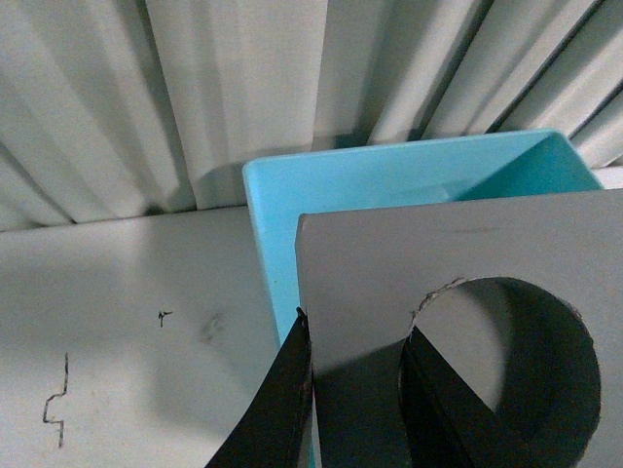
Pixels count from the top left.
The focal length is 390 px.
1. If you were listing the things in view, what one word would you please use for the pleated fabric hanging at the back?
Curtain
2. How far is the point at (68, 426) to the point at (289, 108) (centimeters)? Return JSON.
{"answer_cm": 30}
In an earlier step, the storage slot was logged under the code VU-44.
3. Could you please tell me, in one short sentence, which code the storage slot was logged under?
The storage slot was logged under the code VU-44.
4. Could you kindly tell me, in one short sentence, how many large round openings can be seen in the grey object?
There is one large round opening in the grey object.
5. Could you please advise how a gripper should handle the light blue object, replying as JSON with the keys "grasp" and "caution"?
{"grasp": "Pinch an exposed upper edge gently", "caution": "Avoid bumping the grey object in front of it"}
